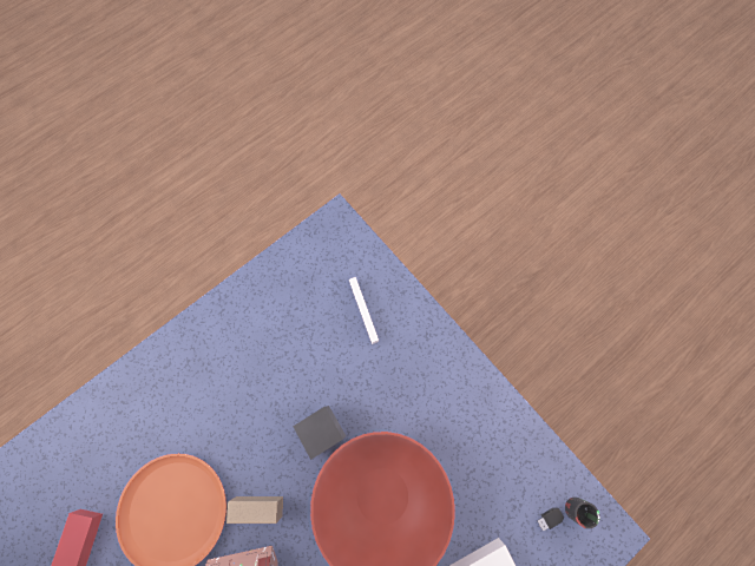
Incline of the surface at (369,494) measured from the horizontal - 0°
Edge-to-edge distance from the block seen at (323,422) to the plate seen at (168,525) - 5.1 inches
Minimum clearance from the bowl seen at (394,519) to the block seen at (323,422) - 0.4 inches
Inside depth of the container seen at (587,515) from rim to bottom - 1.2 inches
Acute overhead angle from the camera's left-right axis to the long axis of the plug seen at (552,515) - 28°
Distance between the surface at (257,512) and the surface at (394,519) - 7.3 inches
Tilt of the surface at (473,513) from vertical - 90°
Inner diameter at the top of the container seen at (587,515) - 1.1 inches
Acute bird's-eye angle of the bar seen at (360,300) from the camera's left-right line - 70°
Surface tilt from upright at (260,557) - 35°
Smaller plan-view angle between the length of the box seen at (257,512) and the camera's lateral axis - 0°
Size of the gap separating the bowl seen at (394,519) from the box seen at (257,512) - 2.2 inches
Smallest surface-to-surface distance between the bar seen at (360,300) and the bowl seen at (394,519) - 5.1 inches
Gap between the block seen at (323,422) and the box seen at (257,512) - 2.7 inches
